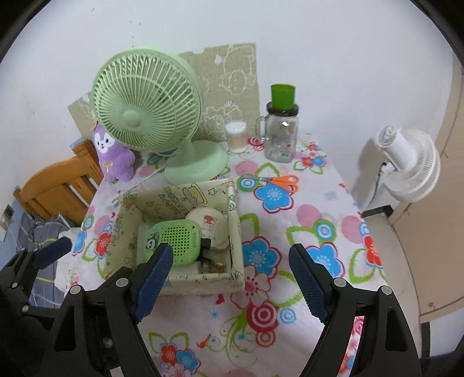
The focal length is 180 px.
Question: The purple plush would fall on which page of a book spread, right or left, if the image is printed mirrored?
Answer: right

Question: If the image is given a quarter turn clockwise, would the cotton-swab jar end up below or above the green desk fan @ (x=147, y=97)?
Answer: below

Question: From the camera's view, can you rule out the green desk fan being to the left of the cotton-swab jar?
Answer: no

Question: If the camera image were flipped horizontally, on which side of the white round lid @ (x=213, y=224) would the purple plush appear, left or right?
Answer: right

